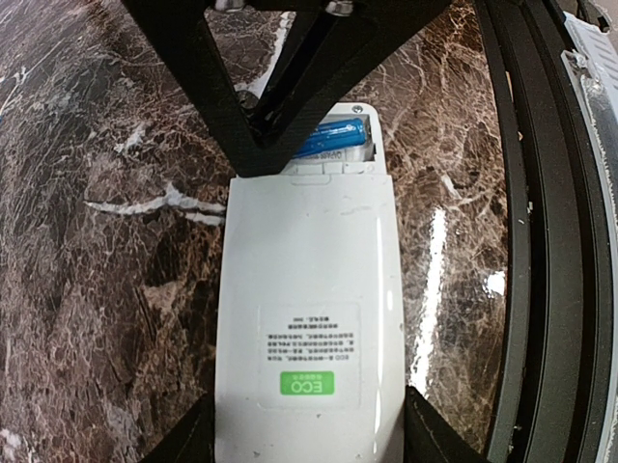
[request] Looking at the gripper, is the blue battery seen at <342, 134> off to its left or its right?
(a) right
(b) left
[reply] a
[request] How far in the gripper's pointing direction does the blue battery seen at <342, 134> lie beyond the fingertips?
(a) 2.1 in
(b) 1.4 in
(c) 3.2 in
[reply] a
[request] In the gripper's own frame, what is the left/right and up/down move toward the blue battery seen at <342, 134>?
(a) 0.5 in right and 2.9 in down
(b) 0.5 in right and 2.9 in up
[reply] b
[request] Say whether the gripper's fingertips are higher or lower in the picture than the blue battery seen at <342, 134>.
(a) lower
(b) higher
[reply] a
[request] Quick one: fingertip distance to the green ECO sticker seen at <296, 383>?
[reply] 0.6 in
